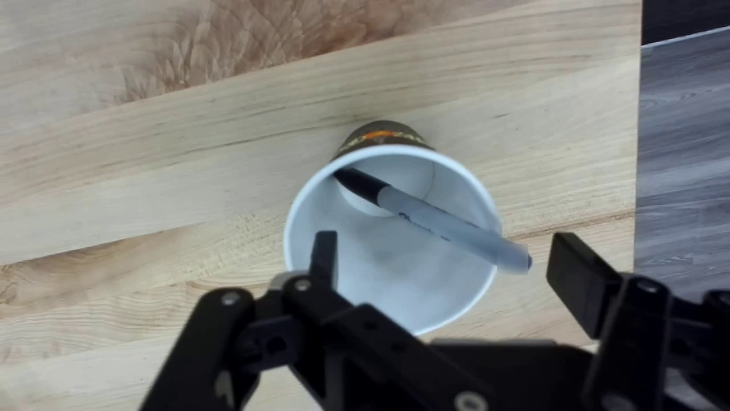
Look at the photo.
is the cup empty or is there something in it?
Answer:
it has a marker in it, with one end poking out over the rim.
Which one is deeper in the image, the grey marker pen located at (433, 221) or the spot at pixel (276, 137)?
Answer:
the spot at pixel (276, 137)
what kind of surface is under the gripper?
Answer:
it's a light wooden surface with visible grain.
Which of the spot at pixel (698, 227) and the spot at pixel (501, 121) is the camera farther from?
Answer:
the spot at pixel (698, 227)
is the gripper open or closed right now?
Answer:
it's open, with a wide gap between its two fingers.
